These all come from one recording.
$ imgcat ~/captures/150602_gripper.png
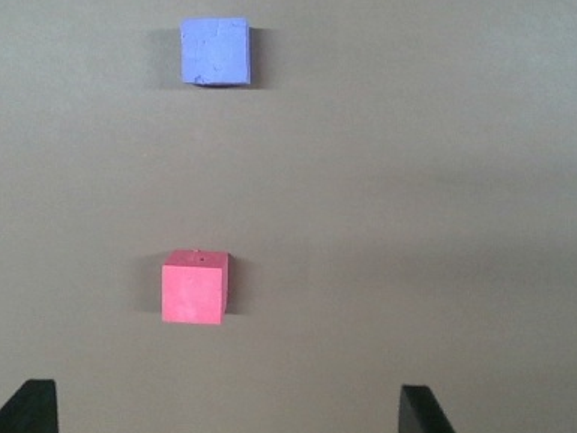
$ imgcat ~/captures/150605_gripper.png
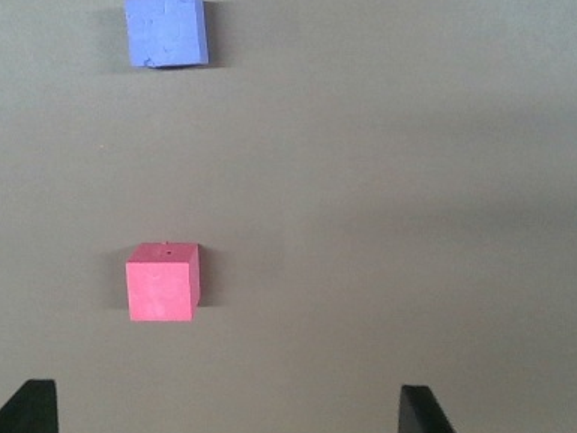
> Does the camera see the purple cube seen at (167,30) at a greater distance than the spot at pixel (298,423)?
No.
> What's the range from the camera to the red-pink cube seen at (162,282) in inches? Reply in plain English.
Depth: 21.4 in.
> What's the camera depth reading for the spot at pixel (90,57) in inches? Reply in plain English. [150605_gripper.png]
21.5 in or so.
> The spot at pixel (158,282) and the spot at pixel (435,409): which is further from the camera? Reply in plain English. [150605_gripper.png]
The farther one is the spot at pixel (158,282).
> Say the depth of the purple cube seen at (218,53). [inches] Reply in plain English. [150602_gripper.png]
I'd say 21.0 in.
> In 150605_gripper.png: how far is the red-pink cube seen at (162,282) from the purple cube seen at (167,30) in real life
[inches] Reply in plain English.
Somewhere around 9.0 in.
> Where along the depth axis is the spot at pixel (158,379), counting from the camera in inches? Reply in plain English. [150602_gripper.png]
It's 25.8 in away.
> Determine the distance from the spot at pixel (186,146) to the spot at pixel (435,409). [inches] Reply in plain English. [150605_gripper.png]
approx 18.3 in
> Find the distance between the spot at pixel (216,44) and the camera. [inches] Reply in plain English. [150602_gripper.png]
21.0 in from the camera.
